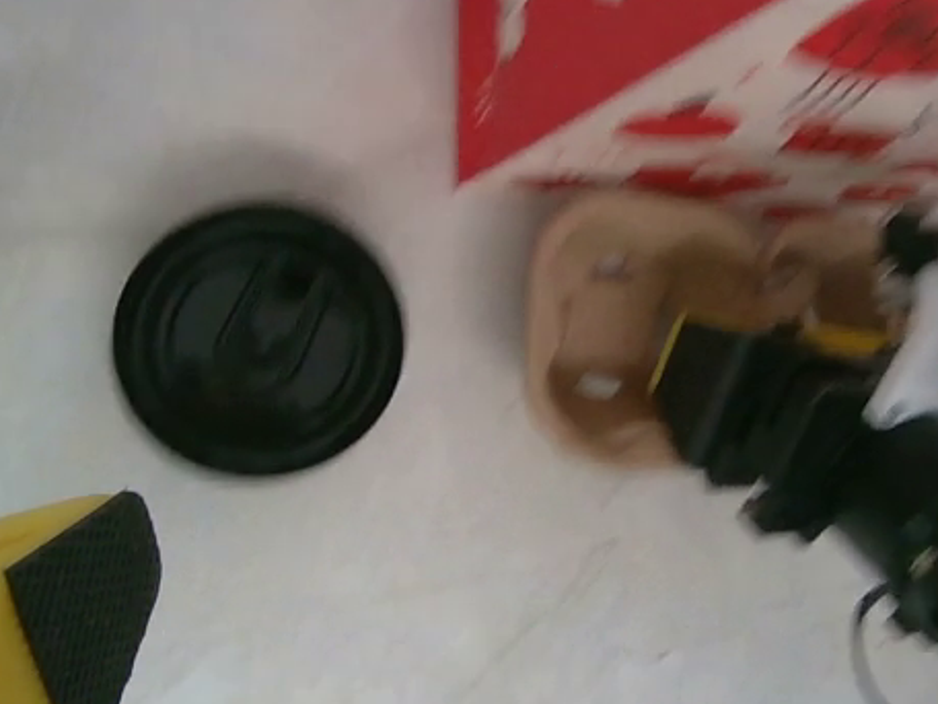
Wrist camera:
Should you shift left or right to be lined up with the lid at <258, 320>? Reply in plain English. The answer is left.
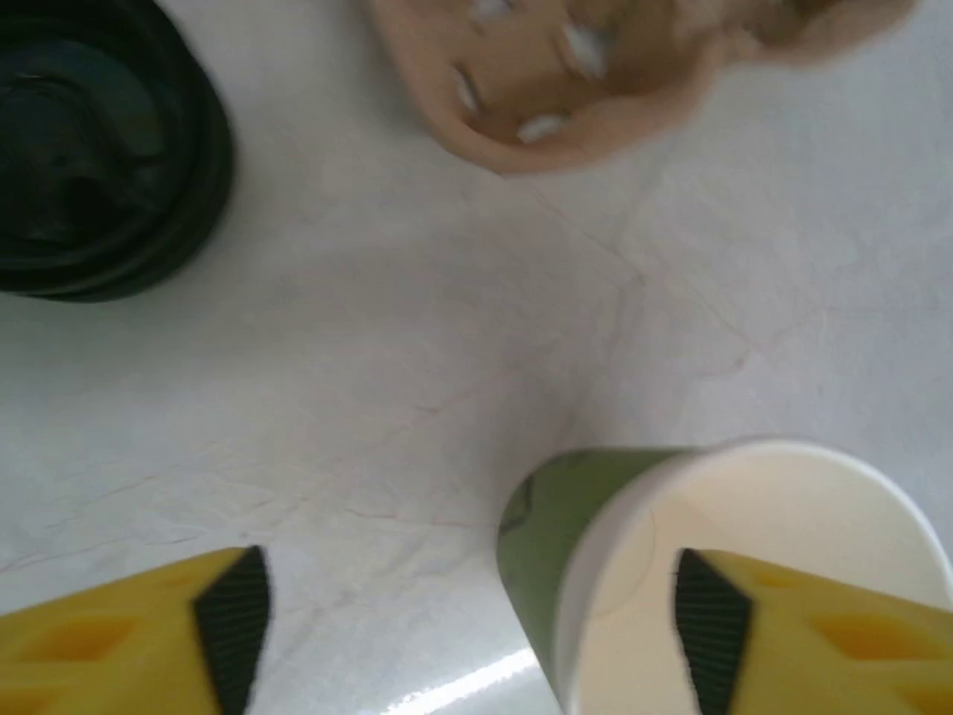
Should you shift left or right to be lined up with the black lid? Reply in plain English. The answer is left.
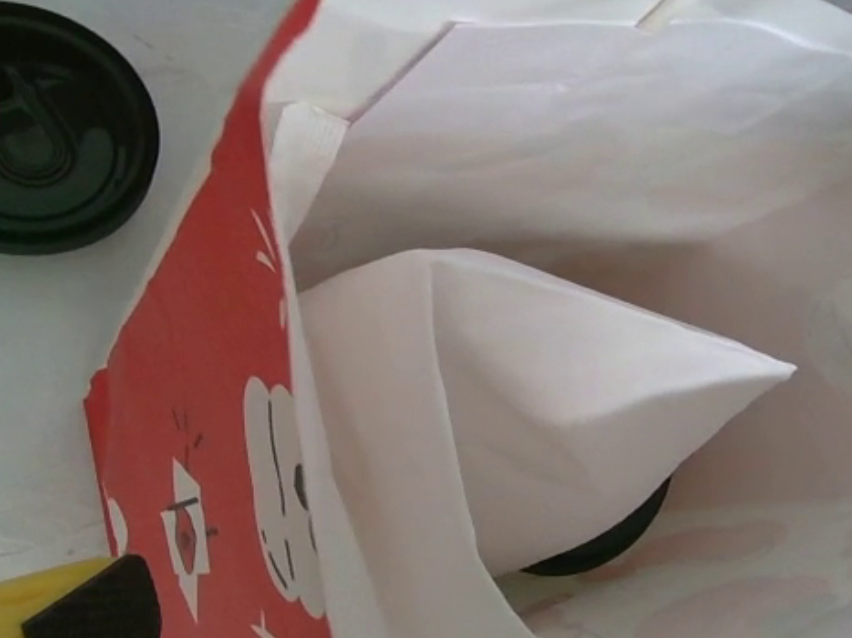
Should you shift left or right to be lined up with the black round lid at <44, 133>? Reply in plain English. The answer is left.
